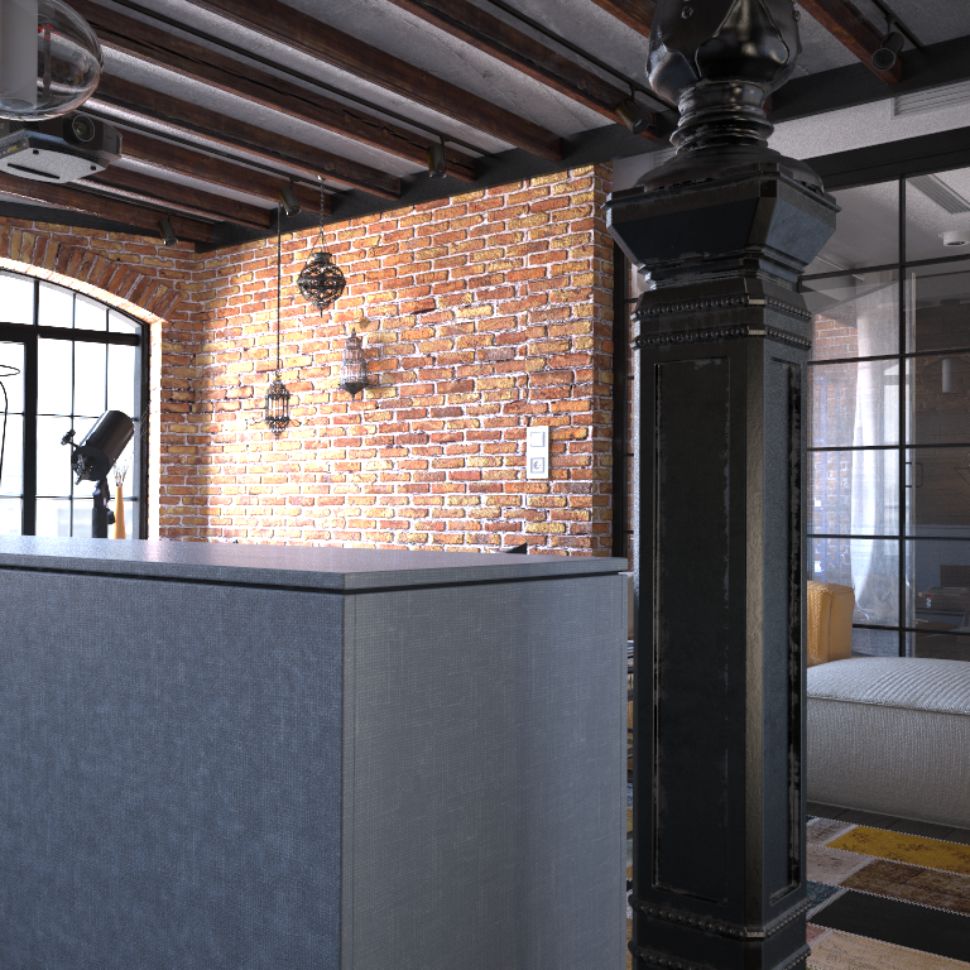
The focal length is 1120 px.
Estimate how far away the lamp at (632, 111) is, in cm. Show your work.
Endpoints: (622, 98), (643, 132)
Real size ~ 16.8 cm
Size in pixels = sqrt((643 - 622)**2 + (132 - 98)**2) = 40 px
Depth = focal length * real size / size in pixels = 1120 * 16.8 / 40 = 470.4 cm
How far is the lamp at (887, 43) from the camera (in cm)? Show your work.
Endpoints: (892, 21), (873, 67)
Real size ~ 18.2 cm
Size in pixels = sqrt((892 - 873)**2 + (67 - 21)**2) = 50 px
Depth = focal length * real size / size in pixels = 1120 * 18.2 / 50 = 407.7 cm
